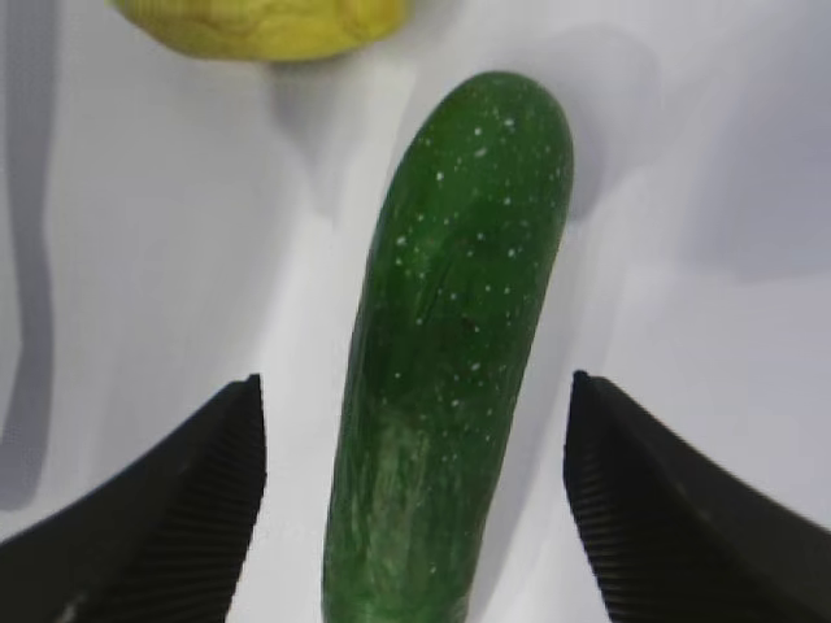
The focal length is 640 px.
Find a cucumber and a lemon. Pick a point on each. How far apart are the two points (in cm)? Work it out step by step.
Cucumber: pixel (455, 352), depth ≈ 14.3 cm
Lemon: pixel (261, 26), depth ≈ 13.2 cm
Gap across the image ≈ 7.9 cm
Depth gap = 14.3 − 13.2 = 1.1 cm
Distance = √(gap across the image² + depth gap²) = √(7.9² + 1.1²) = 8.0 cm
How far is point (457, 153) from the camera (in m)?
0.142
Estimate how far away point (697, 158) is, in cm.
17.1
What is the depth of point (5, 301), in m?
0.191
